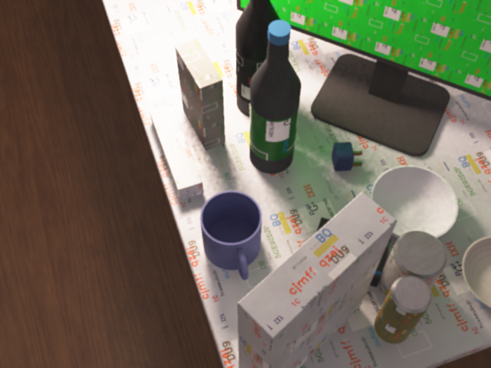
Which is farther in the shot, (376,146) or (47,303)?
(47,303)

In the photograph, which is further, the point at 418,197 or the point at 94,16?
the point at 94,16

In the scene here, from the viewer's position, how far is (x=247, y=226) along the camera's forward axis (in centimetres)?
102.9

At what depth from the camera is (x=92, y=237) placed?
185.7 cm

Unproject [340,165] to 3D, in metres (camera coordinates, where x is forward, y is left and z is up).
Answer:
(1.064, -0.157, 0.031)

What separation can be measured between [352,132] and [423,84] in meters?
0.174

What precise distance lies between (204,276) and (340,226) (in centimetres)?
32.9

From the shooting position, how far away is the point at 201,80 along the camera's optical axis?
976mm

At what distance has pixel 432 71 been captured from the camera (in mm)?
1039

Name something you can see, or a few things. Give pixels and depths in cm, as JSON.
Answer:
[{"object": "mug", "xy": [232, 226], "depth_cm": 102.8}, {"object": "monitor", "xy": [398, 49], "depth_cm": 103.5}]

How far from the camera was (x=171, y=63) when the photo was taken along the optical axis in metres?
1.215

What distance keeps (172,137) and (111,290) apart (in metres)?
0.822

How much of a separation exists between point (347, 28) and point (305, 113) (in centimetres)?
17.4

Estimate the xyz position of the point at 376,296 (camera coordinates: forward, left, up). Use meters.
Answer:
(0.971, -0.198, -0.171)

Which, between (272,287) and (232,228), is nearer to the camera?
(272,287)

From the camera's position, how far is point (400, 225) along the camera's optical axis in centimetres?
103.0

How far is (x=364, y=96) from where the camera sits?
3.810ft

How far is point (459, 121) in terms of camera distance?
3.758 feet
